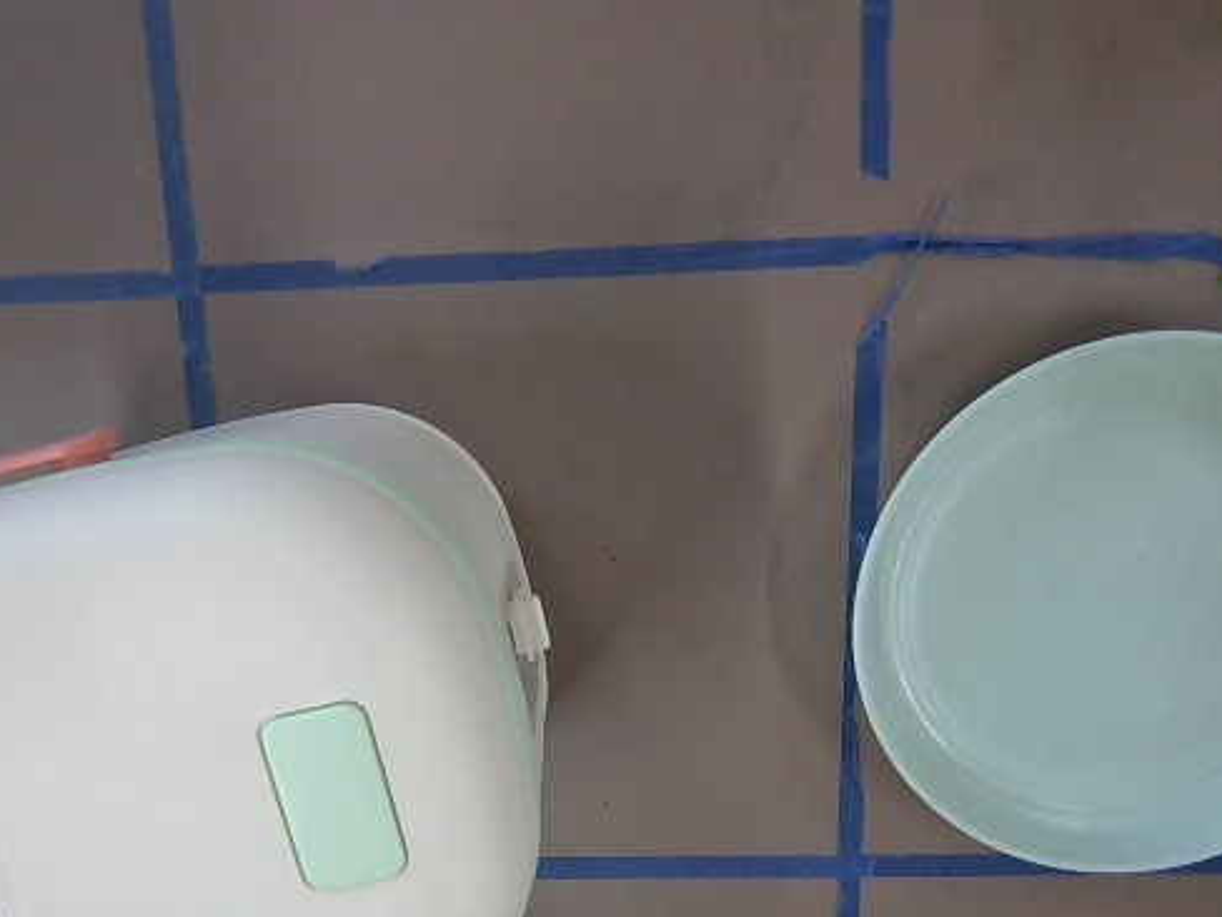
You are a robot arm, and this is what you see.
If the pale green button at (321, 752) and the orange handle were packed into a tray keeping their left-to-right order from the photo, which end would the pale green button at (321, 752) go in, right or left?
right

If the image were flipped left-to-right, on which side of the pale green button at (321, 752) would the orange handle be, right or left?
right

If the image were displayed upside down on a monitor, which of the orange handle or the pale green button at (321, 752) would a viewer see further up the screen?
the pale green button

